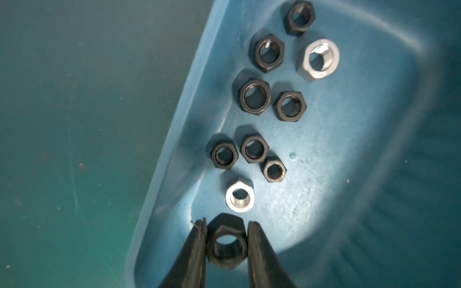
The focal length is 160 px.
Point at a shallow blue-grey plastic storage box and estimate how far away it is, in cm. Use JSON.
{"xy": [359, 218], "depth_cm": 13.2}
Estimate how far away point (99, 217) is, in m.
0.157
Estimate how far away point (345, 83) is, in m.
0.122
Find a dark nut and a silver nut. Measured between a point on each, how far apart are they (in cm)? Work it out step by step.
Dark nut: pixel (269, 51), depth ≈ 11.6 cm
Silver nut: pixel (324, 47), depth ≈ 11.1 cm
Offset across the image ≈ 3.6 cm
Depth offset = 11.6 − 11.1 = 0.5 cm
Straight-line distance = √(offset across the image² + depth offset²) = √(3.6² + 0.5²) = 3.6 cm
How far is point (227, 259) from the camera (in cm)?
8.6
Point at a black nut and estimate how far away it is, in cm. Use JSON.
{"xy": [226, 255], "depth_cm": 8.7}
